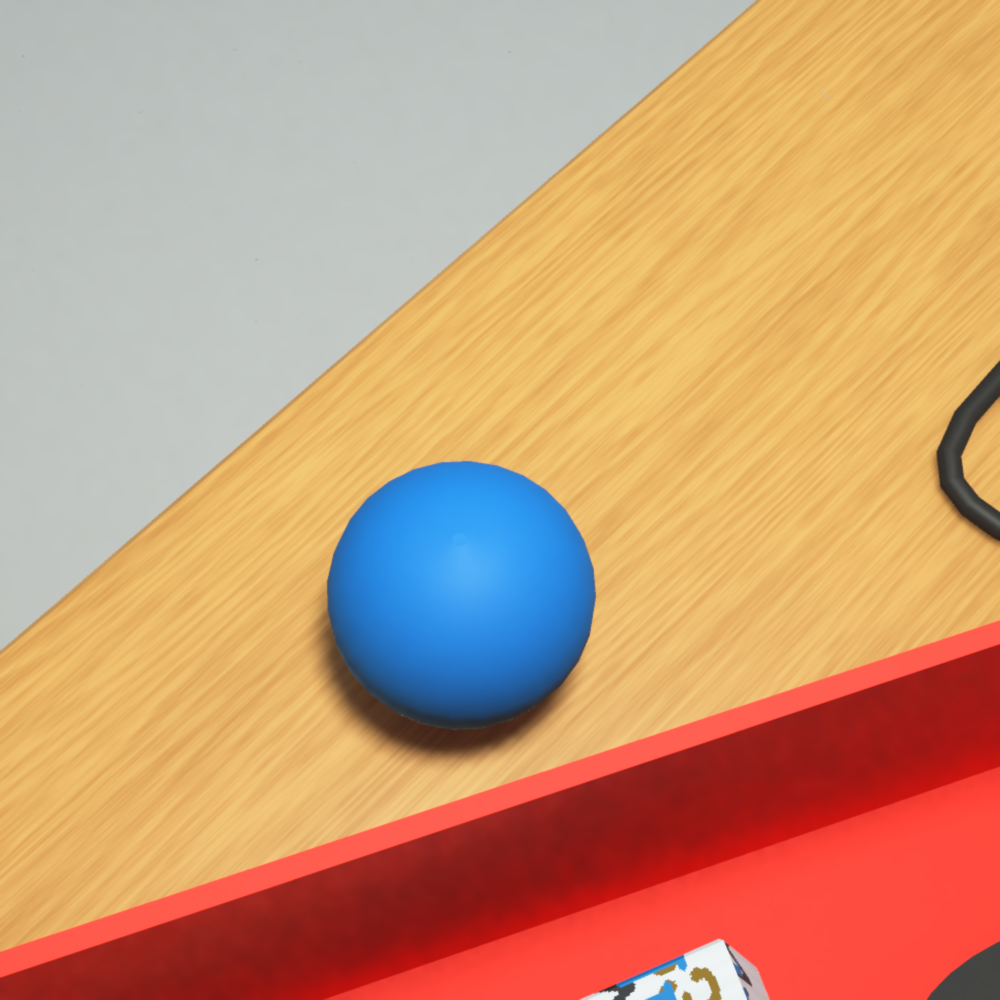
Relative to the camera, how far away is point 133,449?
133.5 cm

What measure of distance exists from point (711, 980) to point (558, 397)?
0.708ft

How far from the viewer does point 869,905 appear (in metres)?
0.445

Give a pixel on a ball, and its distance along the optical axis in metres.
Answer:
[461, 595], 0.414 metres

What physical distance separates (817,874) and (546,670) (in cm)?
8.9

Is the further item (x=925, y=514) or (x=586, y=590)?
(x=925, y=514)

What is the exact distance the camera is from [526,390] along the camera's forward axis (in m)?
0.510

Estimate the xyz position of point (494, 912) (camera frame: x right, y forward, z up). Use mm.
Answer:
(-1, 412, -95)

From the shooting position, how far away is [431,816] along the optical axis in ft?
1.098

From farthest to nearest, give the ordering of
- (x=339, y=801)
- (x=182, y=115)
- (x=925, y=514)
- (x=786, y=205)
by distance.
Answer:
(x=182, y=115)
(x=786, y=205)
(x=925, y=514)
(x=339, y=801)

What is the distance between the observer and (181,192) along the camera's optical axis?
1.433 m

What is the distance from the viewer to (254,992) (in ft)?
1.319

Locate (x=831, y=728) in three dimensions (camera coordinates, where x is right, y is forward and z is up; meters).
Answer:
(0.067, 0.365, -0.046)

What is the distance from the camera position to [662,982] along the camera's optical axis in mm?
332

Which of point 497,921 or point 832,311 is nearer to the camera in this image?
point 497,921

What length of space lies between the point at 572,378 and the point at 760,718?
18.7 cm

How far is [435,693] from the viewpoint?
0.423 meters

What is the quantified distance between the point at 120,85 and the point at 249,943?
4.020 feet
